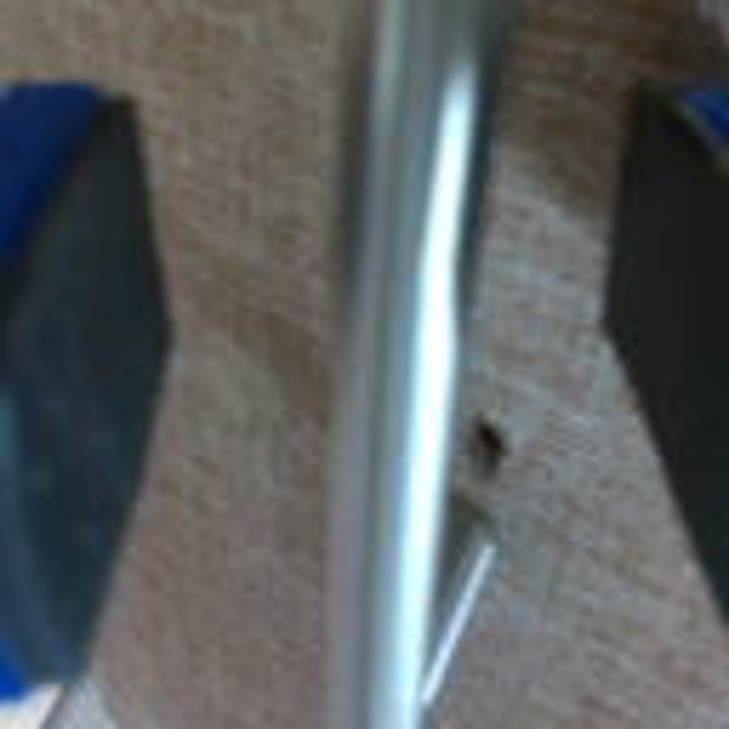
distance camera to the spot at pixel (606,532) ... 103 mm
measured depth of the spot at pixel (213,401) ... 131 mm
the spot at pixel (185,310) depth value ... 124 mm
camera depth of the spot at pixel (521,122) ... 85 mm
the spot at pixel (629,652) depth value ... 110 mm
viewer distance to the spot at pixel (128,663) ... 191 mm
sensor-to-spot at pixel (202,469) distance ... 141 mm
